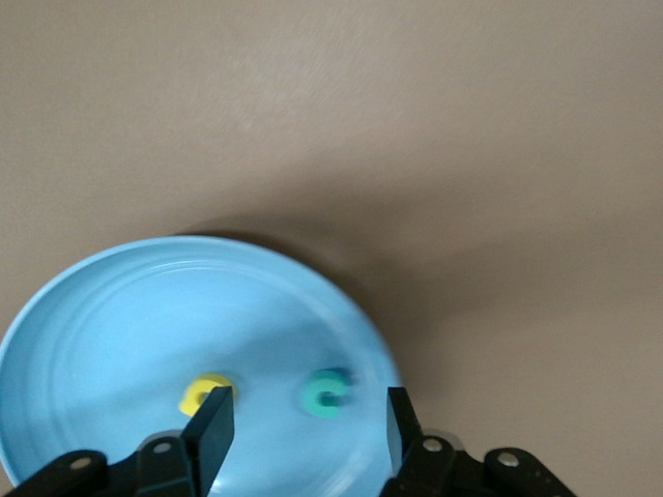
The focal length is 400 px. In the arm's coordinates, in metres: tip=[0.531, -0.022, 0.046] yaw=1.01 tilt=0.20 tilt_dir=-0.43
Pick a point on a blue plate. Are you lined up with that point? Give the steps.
Blue plate: at (123, 320)
Spot straight below the gripper: (312, 348)
Gap right in the image ~ -0.094 m
Gap up in the image ~ 0.019 m
Image right, in the arm's axes = (cos(yaw), sin(yaw)) = (cos(1.01), sin(1.01)) = (0.532, 0.847)
Image up, in the arm's axes = (-sin(yaw), cos(yaw)) = (-0.847, 0.532)
Move = gap right * image right + gap up * image up = -0.094 * (0.532, 0.847) + 0.019 * (-0.847, 0.532) = (-0.066, -0.070) m
New position = tip + move = (0.531, -0.022) + (-0.066, -0.070) = (0.465, -0.092) m
Distance to move = sqrt((-0.066)**2 + (-0.070)**2) = 0.096 m
Lined up (within 0.02 m)? 0.096 >= 0.02, so no
